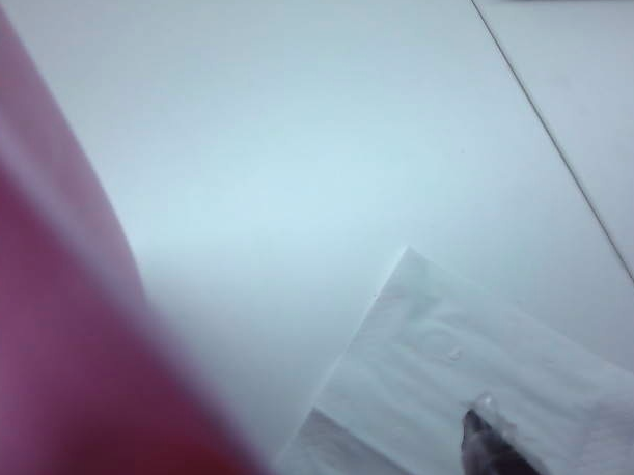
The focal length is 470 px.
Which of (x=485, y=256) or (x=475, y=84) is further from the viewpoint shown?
(x=475, y=84)

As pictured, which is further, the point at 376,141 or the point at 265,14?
the point at 265,14

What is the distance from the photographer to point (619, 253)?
0.828 ft

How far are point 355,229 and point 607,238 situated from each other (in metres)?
0.137

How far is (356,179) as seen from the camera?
0.268 m

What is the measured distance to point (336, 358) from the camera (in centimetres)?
22.7

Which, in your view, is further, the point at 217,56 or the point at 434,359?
the point at 217,56

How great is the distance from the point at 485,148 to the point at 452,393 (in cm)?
14.2

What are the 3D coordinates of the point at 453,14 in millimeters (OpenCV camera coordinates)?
(93, -152, 321)

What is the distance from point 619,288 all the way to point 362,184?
0.145m

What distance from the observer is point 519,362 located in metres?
0.227

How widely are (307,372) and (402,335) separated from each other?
4.9 cm

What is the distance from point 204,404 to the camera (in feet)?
0.718

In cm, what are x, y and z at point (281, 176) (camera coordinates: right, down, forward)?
(-2.0, -3.5, 26.8)

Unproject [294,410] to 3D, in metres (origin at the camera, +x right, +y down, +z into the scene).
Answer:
(-0.010, 0.079, 0.218)

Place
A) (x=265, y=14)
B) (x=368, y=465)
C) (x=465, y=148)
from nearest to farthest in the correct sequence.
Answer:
1. (x=368, y=465)
2. (x=465, y=148)
3. (x=265, y=14)

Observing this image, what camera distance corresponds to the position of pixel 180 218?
256mm

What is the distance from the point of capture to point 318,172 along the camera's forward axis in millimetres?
269

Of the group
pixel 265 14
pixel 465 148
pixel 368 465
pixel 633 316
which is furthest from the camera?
pixel 265 14

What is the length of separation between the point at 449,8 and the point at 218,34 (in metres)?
0.158

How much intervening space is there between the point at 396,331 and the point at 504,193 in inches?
4.06

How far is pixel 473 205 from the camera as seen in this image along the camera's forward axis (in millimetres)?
262

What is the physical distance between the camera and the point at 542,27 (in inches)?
12.49
